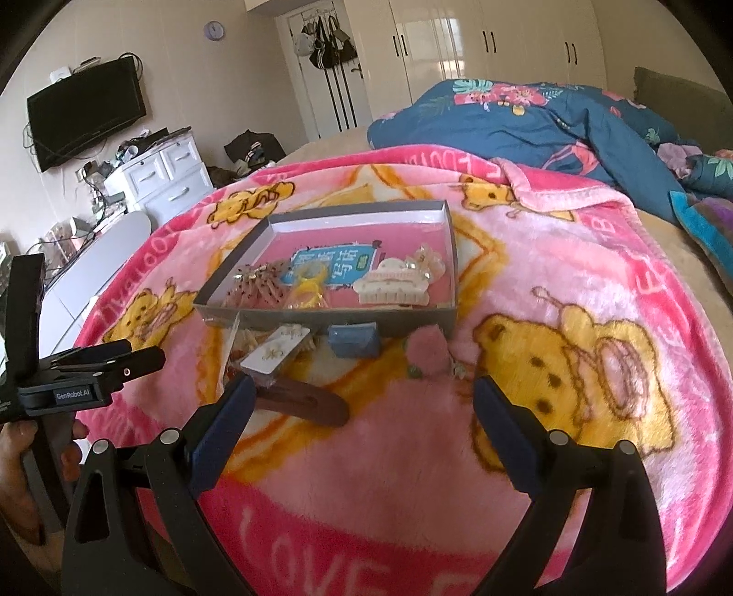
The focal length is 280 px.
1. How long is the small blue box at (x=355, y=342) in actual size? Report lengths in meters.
0.046 m
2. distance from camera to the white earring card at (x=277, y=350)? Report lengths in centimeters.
23.2 cm
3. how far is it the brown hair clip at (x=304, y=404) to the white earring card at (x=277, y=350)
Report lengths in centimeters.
5.3 cm
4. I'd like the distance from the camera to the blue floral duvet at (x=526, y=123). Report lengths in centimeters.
42.1 cm
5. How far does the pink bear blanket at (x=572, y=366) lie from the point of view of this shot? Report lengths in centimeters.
18.6 cm
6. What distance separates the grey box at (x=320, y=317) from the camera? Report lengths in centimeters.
25.7 cm
